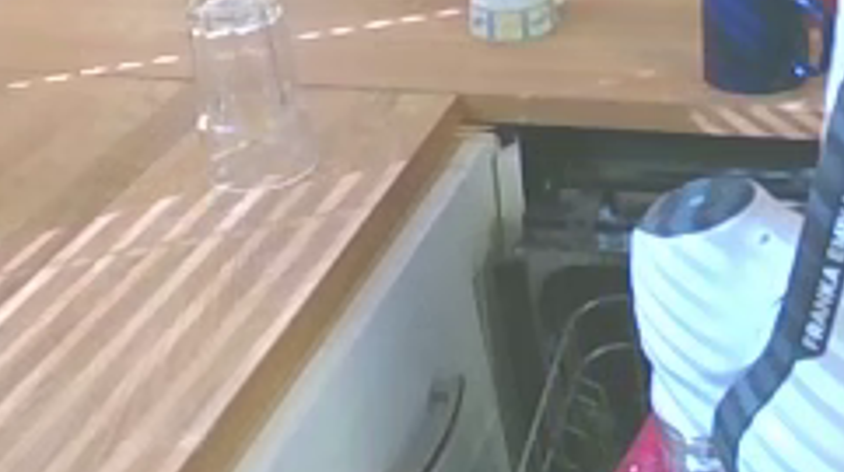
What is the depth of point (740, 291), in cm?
74.8
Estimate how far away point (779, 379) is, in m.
0.653
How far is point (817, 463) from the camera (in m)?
0.647
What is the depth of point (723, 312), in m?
0.749
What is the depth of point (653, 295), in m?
0.760
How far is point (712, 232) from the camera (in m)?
0.740
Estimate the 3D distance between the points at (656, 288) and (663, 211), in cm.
4.3
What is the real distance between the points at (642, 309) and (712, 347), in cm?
4.5
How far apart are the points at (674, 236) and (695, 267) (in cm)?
2.0
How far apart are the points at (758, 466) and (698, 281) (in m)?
0.111
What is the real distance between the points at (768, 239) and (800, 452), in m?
0.129
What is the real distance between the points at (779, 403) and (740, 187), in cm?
14.6
